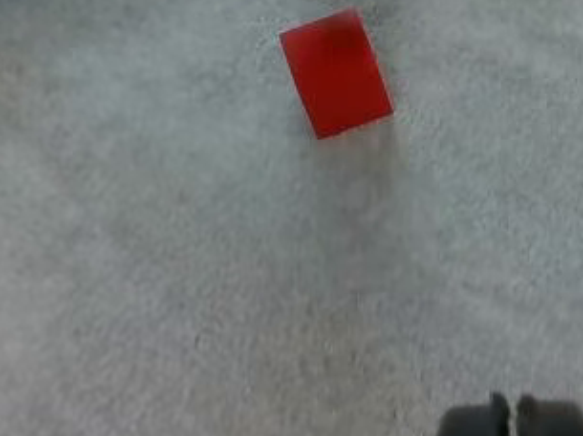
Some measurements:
Question: How broad is the red cube at column 337, row 73 in millimetres? No need to be exact. Return JSON.
Answer: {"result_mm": 39}

Question: Compute the depth of the red cube at column 337, row 73 in camera coordinates. Give it in millimetres. No need to be exact. Return JSON.
Answer: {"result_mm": 542}

